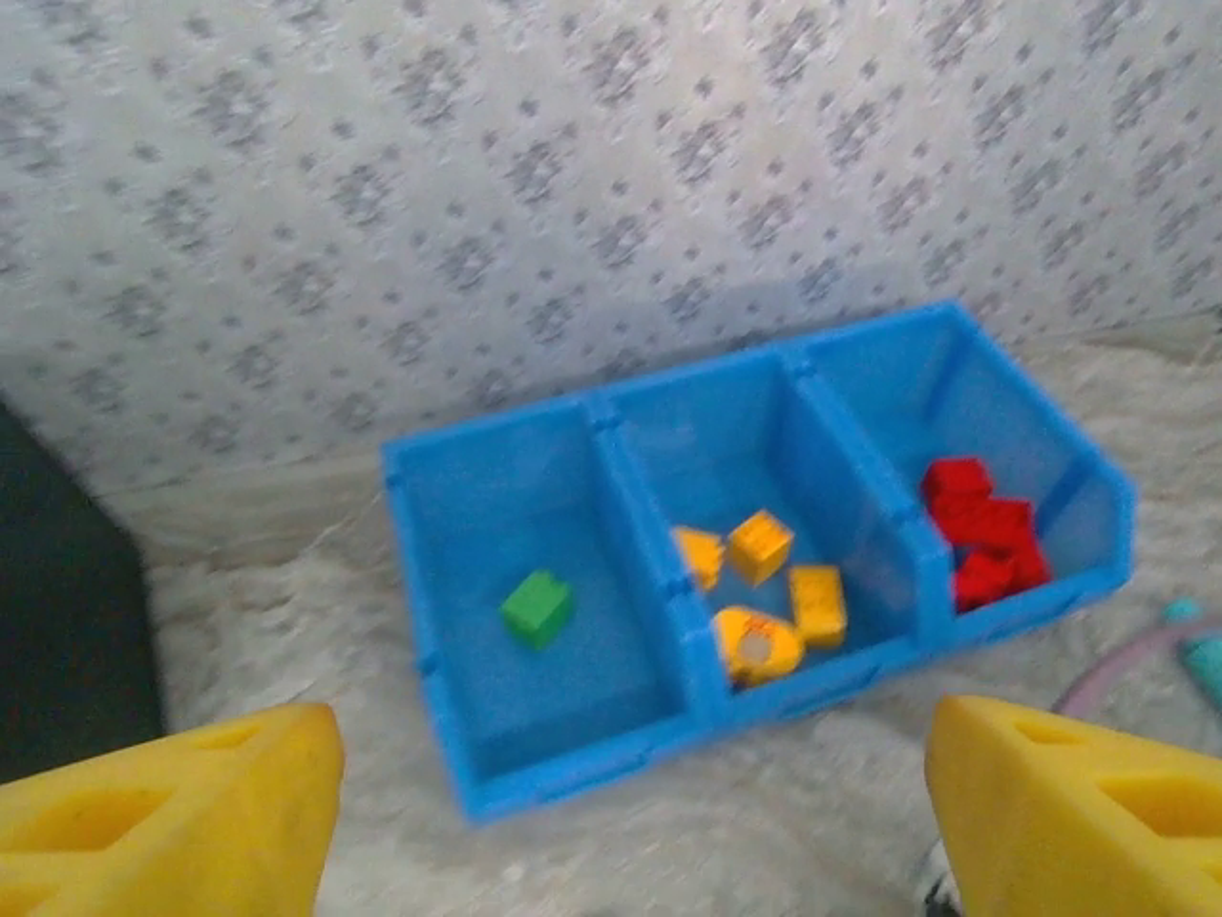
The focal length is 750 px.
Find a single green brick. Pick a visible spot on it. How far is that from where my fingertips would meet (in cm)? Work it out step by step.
Where the fingertips would meet: pixel (630, 741), depth: about 9.3 cm
Single green brick: pixel (537, 608), depth: about 51.7 cm
Forward = object depth - fingertip depth = 51.7 - 9.3 = 42.4 cm
Right of the fingertips: about -5.8 cm
Down from the fingertips: about 6.7 cm
Distance = sqrt(forward^2 + right^2 + down^2) = sqrt(42.4^2 + (-5.8)^2 + 6.7^2) = 43.3 cm
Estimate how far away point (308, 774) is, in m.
0.09
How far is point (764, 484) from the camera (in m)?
0.62
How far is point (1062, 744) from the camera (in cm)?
7.5
